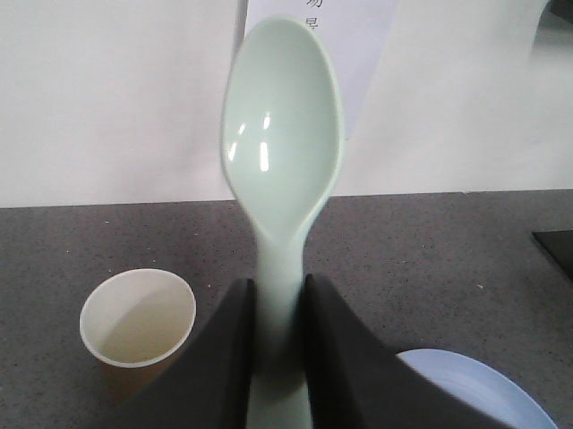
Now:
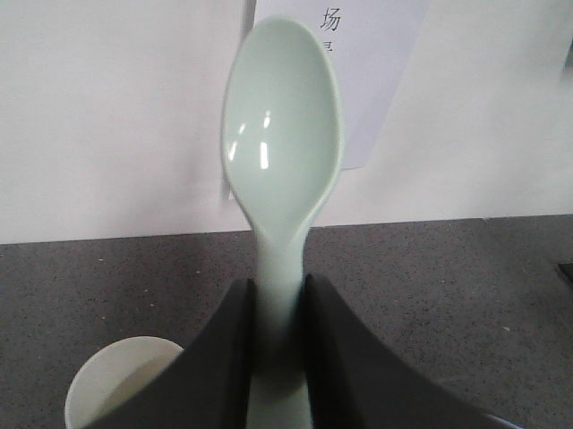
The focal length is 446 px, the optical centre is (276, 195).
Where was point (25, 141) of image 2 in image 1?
[39, 108]
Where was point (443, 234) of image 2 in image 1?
[425, 205]
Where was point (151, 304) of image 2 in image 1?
[153, 260]
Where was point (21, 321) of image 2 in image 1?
[35, 272]
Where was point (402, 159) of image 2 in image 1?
[385, 132]
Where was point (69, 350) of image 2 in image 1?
[79, 297]
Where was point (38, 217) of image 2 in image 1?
[49, 182]
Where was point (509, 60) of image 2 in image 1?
[481, 37]
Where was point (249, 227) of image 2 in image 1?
hidden
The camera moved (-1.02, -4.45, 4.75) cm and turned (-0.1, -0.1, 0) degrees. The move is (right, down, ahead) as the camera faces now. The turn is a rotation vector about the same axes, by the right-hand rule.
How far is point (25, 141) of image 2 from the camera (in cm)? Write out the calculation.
In image 1: (39, 108)
Lens distortion: small
Without the rotation = (39, 108) rotated by (0.1, 0.1, 0) degrees = (40, 107)
Parallax in y = 107 - 141 = -34 px
Pixels from centre = 107 - 195 = -88 px
Depth = (focal length × move down - pixels from centre × move ahead) / parallax = (446 × (-4.45) - (-88) × 4.75) / (-34) = (-1984.7 - (-418)) / (-34) = -1566.7 / (-34) = 46.1 cm
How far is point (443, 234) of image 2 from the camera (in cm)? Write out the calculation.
In image 1: (425, 205)
Lens distortion: small
Without the rotation = (425, 205) rotated by (0.1, 0.1, 0) degrees = (426, 204)
Parallax in y = 204 - 234 = -30 px
Pixels from centre = 204 - 195 = 9 px
Depth = (focal length × move down - pixels from centre × move ahead) / parallax = (446 × (-4.45) - 9 × 4.75) / (-30) = (-1984.7 - 42.75) / (-30) = -2027.45 / (-30) = 67.6 cm
